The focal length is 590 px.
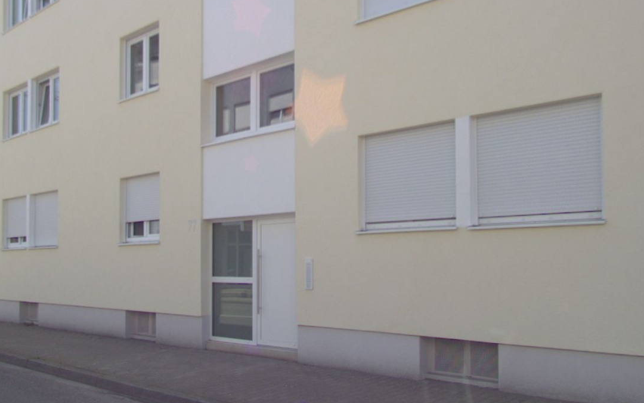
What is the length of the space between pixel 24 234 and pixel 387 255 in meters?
10.3

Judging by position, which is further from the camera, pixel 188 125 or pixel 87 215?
pixel 87 215

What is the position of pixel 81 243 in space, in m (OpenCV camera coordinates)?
(-5.12, 0.86, 12.16)

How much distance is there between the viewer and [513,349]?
6806 millimetres

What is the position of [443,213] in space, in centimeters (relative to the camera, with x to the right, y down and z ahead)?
(146, 15, 751)

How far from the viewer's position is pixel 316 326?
8375 millimetres

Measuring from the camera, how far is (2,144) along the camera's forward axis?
1475 cm

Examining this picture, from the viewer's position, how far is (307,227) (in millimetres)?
8581

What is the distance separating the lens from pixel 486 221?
285 inches

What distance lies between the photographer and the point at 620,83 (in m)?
6.47

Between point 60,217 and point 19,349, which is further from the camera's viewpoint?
point 60,217

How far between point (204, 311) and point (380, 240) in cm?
360

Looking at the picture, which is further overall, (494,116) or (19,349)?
(19,349)

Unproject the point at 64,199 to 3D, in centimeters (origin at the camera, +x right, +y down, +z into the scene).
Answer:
(-569, -7, 1266)

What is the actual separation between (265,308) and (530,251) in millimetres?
4134

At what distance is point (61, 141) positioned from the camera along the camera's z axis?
12.9 m

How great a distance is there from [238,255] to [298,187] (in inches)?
74.1

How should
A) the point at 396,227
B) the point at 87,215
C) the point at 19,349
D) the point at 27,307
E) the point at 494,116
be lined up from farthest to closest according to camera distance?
the point at 27,307 → the point at 87,215 → the point at 19,349 → the point at 396,227 → the point at 494,116

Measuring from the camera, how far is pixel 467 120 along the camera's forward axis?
23.9 ft

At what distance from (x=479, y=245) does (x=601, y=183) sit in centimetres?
136

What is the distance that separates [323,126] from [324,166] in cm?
56

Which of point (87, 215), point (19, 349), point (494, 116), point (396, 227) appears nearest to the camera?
point (494, 116)

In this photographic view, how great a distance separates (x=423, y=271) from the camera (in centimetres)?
748
